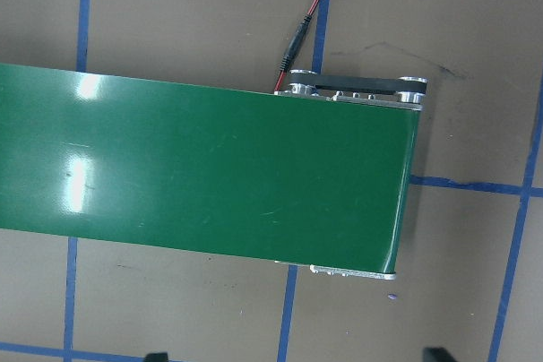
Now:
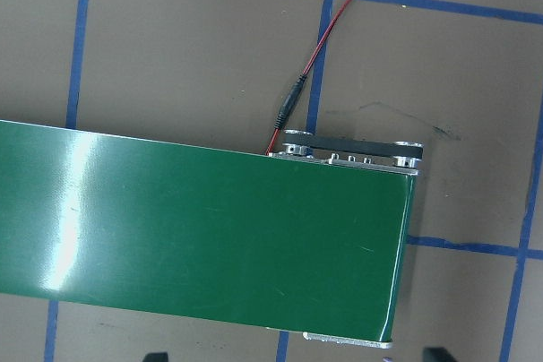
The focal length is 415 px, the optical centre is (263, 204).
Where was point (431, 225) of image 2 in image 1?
[435, 165]
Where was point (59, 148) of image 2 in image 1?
[71, 90]
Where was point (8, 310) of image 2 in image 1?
[29, 253]
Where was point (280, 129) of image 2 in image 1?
[285, 71]
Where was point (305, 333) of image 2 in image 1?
[312, 266]
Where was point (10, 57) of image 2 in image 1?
[19, 6]
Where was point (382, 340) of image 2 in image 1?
[386, 271]
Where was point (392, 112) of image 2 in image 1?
[398, 52]
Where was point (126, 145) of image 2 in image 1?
[134, 86]
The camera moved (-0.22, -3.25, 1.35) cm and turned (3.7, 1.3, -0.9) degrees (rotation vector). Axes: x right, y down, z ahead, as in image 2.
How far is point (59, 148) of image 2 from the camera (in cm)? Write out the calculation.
In image 1: (71, 90)
Lens distortion: small
Without the rotation = (71, 90) rotated by (-3.7, -1.3, 0.9) degrees = (64, 114)
Disparity in y = 114 - 148 = -34 px
Pixels from centre = 114 - 204 = -90 px
Depth = (focal length · move down - pixels from centre · move ahead) / disparity = (415 · (-3.25) - (-90) · 1.35) / (-34) = (-1348.75 - (-121.5)) / (-34) = -1227.25 / (-34) = 36.1 cm
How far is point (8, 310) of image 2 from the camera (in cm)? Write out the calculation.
In image 1: (29, 253)
Lens distortion: small
Without the rotation = (29, 253) rotated by (-3.7, -1.3, 0.9) degrees = (13, 277)
Disparity in y = 277 - 310 = -33 px
Pixels from centre = 277 - 204 = 73 px
Depth = (focal length · move down - pixels from centre · move ahead) / disparity = (415 · (-3.25) - 73 · 1.35) / (-33) = (-1348.75 - 98.55) / (-33) = -1447.3 / (-33) = 43.9 cm
